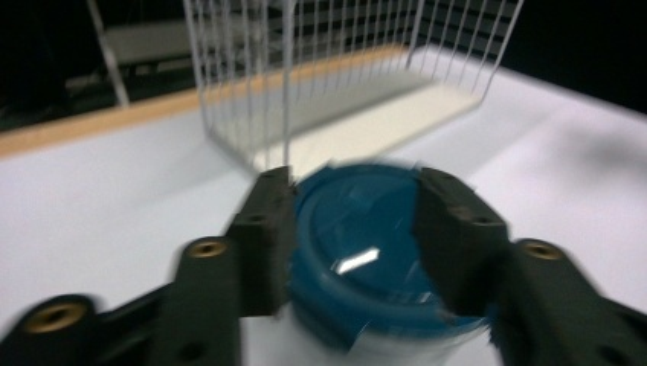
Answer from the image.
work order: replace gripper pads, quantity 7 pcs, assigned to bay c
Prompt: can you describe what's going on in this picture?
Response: a black two-fingered gripper is reaching around a round container with a shiny blue top on a white table. behind it there's a white wire rack, and the background is mostly dark.

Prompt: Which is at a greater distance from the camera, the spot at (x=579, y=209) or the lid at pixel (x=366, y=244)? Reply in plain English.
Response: Seen from the camera, of the spot at (x=579, y=209) and the lid at pixel (x=366, y=244) the further one is the spot at (x=579, y=209).

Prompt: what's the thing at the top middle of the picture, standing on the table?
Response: a white wire rack

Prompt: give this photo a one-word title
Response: grasping

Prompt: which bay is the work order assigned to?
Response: bay c

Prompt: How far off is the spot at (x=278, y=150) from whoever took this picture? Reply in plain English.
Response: The camera is separated from the spot at (x=278, y=150) by 363 millimetres.

